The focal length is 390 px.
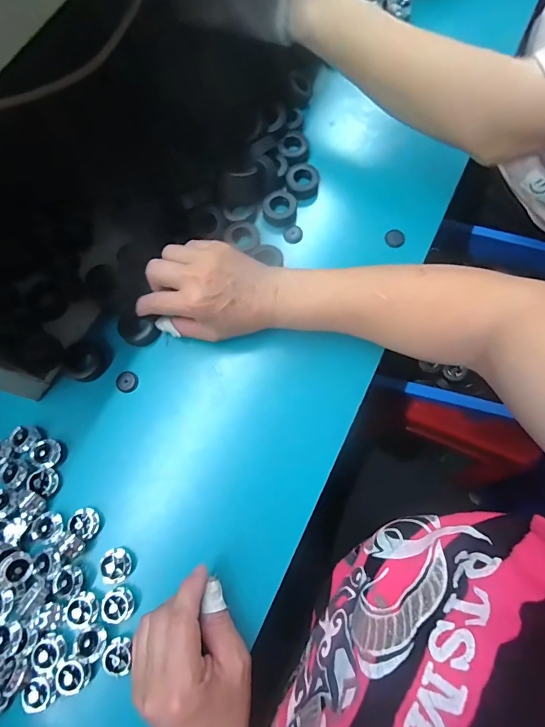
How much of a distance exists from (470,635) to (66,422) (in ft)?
1.152

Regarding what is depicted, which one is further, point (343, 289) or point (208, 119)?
point (208, 119)

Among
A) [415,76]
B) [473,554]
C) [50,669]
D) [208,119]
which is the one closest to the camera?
[473,554]

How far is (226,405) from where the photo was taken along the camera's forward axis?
0.396 m

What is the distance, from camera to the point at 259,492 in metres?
0.378

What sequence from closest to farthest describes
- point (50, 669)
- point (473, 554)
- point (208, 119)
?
1. point (473, 554)
2. point (50, 669)
3. point (208, 119)

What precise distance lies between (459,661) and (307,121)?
0.594 metres

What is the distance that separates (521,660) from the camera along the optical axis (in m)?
0.165

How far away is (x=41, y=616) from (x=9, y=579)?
0.039 m

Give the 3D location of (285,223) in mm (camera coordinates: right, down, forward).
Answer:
(14, -151, 422)

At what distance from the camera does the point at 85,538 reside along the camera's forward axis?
334 millimetres

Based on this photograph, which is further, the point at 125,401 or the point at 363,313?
the point at 125,401

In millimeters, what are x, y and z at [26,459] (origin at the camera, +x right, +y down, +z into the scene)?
(-221, 86, 352)

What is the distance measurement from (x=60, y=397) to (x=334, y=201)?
1.489 feet

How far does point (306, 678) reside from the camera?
28.3cm

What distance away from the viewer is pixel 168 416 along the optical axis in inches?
15.12

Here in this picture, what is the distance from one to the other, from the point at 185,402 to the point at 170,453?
0.166 feet

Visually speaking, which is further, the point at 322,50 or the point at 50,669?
the point at 322,50

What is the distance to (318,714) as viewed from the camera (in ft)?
0.791

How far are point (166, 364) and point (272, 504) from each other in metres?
0.170

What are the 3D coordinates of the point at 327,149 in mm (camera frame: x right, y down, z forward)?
(78, -302, 552)

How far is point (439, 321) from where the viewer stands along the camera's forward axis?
302 millimetres

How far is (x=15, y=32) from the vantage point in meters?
0.223
